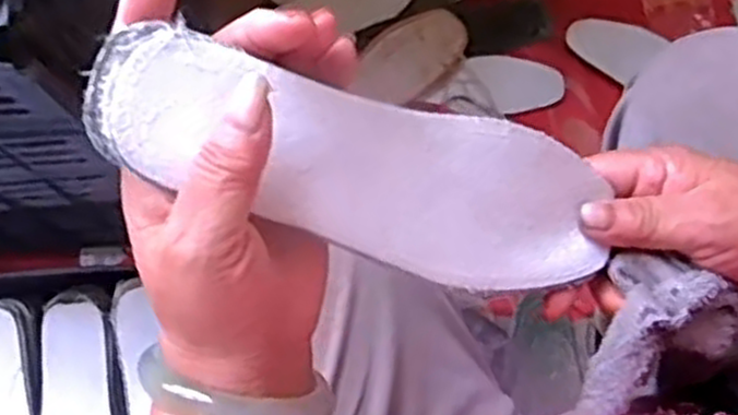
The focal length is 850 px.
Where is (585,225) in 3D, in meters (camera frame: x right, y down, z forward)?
(0.095, 0.008, 0.368)

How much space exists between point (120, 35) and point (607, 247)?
221 mm

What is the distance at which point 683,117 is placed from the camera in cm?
47.6

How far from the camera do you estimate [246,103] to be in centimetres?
27.8

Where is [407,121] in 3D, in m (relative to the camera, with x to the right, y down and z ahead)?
(0.015, -0.033, 0.324)

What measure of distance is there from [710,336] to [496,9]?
0.63 metres

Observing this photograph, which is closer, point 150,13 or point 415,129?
point 150,13

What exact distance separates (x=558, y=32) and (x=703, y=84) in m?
0.49

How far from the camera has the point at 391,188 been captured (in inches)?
12.77

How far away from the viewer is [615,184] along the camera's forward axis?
378 mm

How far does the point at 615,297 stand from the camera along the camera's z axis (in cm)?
37.7

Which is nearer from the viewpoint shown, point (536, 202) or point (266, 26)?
point (266, 26)

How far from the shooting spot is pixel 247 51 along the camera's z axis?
300 mm

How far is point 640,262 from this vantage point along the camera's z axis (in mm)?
373

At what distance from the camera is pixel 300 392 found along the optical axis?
335 millimetres

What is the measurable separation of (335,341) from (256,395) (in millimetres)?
131

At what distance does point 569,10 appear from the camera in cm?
97.0

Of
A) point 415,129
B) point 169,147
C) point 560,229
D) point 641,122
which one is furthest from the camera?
point 641,122

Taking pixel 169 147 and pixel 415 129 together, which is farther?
pixel 415 129

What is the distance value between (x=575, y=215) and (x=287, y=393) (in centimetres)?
14.6

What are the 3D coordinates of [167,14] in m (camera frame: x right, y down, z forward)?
(-0.070, -0.067, 0.298)

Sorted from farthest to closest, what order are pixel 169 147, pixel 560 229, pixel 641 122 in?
1. pixel 641 122
2. pixel 560 229
3. pixel 169 147

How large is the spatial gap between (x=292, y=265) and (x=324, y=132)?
0.05 metres
